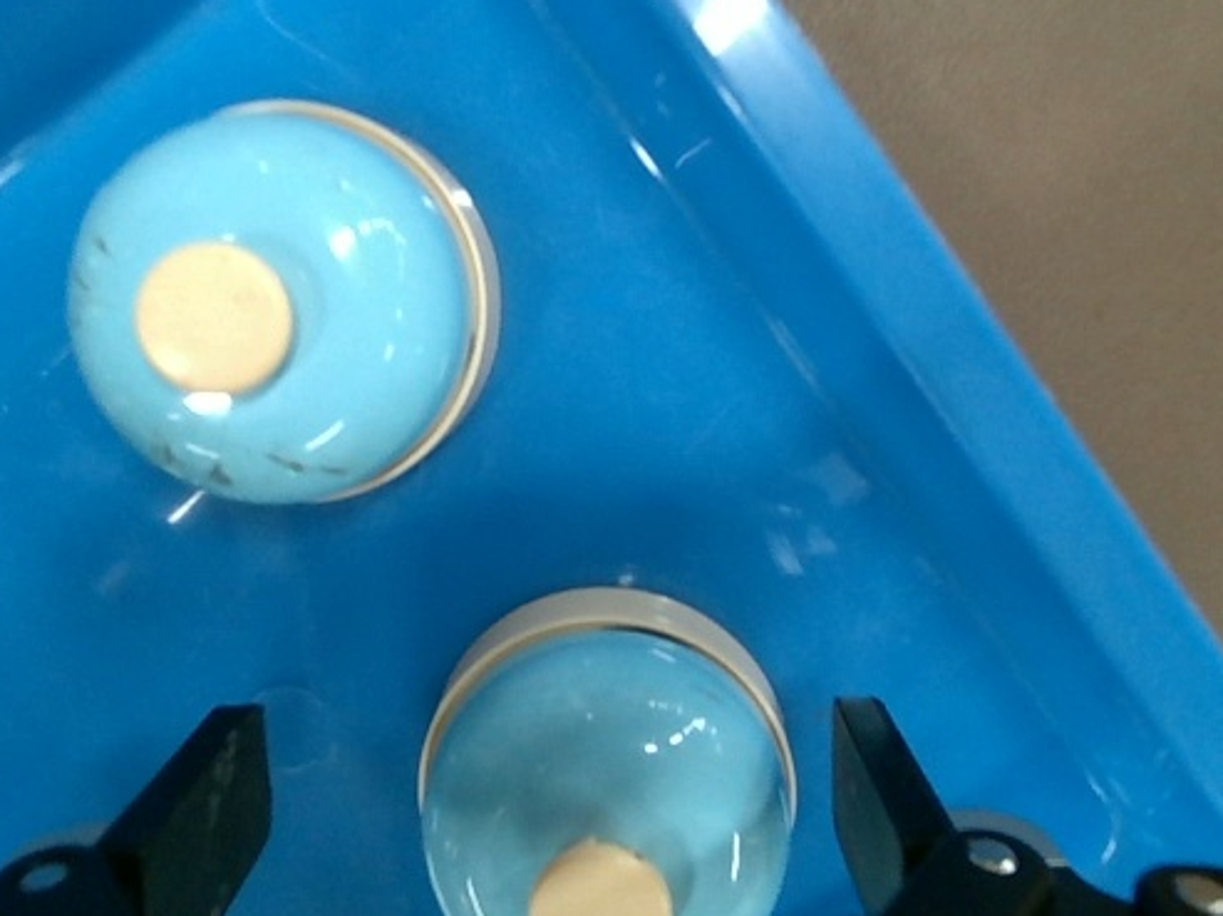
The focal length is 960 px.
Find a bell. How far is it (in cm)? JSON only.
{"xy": [609, 788], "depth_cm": 13.7}
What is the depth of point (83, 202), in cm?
16.4
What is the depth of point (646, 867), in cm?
13.2
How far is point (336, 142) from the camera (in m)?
0.136
